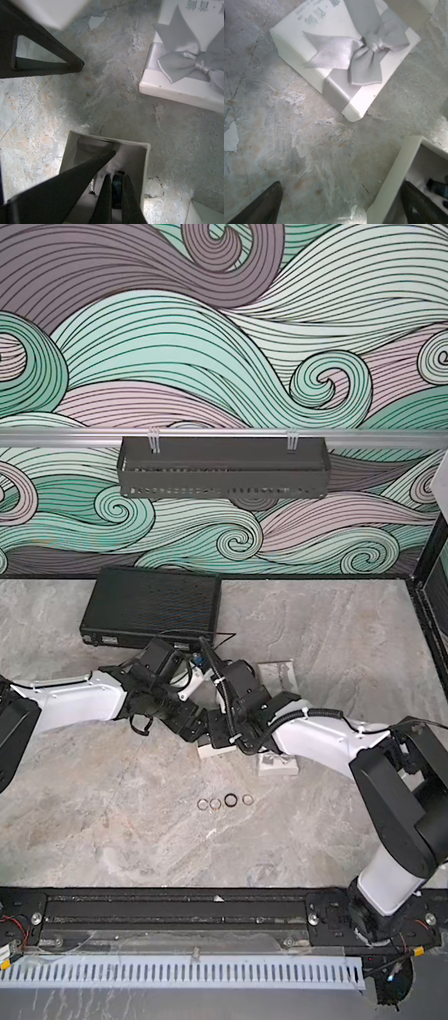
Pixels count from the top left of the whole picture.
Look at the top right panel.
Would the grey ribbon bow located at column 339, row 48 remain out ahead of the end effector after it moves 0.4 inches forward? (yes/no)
yes
